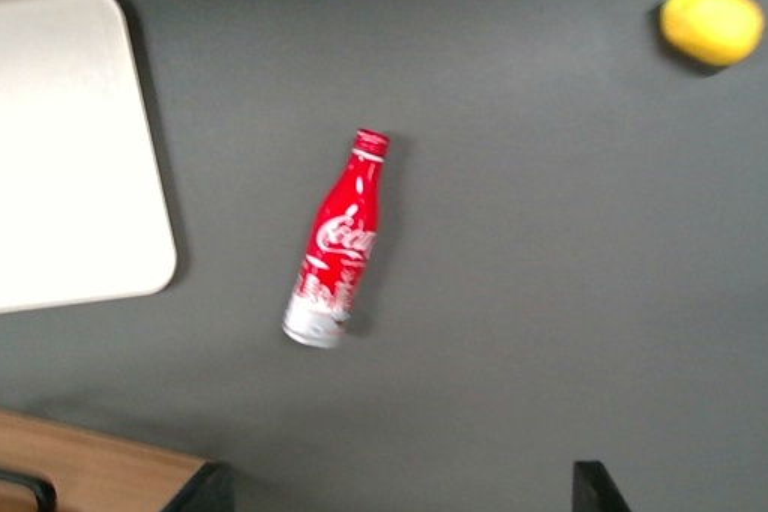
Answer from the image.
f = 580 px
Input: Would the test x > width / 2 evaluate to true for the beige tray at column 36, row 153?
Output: no
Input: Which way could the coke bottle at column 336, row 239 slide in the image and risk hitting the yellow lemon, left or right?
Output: right
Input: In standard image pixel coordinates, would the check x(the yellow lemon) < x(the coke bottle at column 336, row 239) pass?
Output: no
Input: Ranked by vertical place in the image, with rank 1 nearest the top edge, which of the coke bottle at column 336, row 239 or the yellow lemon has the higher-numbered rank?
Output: the coke bottle
